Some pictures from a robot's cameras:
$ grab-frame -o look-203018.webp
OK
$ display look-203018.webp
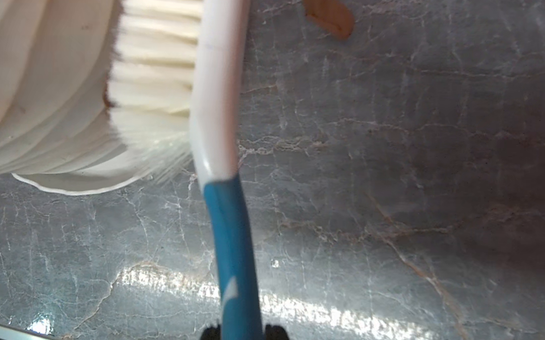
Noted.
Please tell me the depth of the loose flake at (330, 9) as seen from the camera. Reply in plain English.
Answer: Relative to the camera, the loose flake at (330, 9) sits at a depth of 215 millimetres.
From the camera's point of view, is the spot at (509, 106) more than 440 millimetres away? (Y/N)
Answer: N
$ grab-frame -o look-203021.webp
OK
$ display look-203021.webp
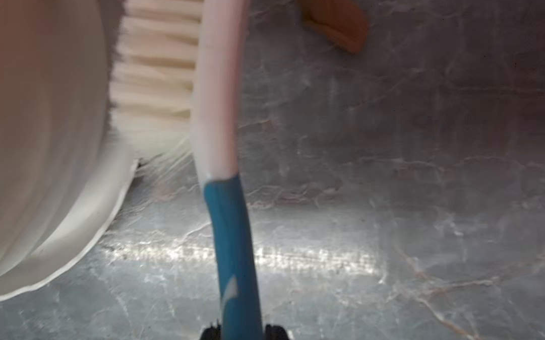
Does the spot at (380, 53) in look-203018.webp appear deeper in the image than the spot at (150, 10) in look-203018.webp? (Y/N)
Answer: Y
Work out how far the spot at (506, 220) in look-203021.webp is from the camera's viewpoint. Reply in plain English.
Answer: The camera sees the spot at (506, 220) in look-203021.webp at a depth of 170 millimetres.
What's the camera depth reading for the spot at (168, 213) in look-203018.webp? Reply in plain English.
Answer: In camera coordinates, the spot at (168, 213) in look-203018.webp has a depth of 226 millimetres.
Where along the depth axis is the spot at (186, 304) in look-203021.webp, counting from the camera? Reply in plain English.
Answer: From the look of it, the spot at (186, 304) in look-203021.webp is 183 millimetres from the camera.
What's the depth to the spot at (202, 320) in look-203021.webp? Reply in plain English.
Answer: The depth of the spot at (202, 320) in look-203021.webp is 185 millimetres.
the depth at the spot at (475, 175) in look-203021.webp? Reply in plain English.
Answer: Seen from the camera, the spot at (475, 175) in look-203021.webp lies at a depth of 167 millimetres.
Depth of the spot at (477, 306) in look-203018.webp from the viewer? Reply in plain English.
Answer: From the look of it, the spot at (477, 306) in look-203018.webp is 204 millimetres from the camera.
